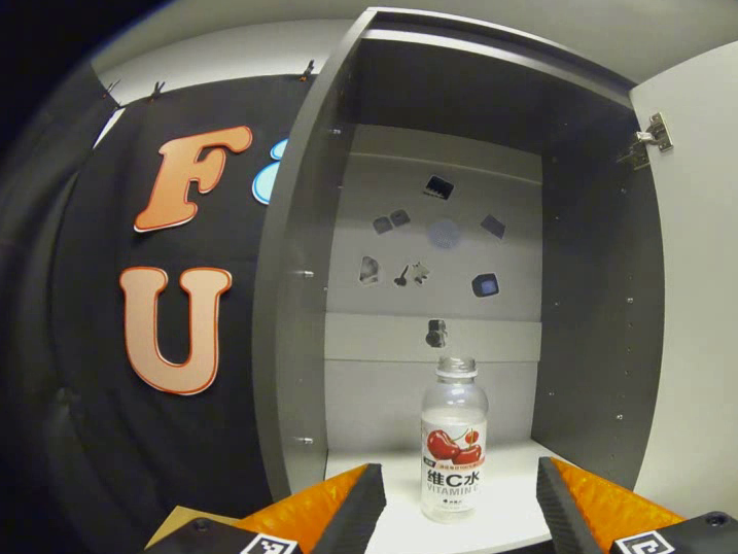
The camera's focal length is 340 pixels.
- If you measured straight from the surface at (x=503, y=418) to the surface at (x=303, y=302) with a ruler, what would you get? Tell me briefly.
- My estimate is 39.8 cm.
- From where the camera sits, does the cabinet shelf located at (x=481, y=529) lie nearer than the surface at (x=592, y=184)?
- yes
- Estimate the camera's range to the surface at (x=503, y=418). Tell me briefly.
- Depth: 45.7 cm.
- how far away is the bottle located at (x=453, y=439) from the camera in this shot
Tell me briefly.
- Around 24.6 cm.
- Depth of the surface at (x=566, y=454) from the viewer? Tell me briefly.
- Estimated at 34.1 cm.
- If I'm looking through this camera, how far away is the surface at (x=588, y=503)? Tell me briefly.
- Looks like 7.3 cm.
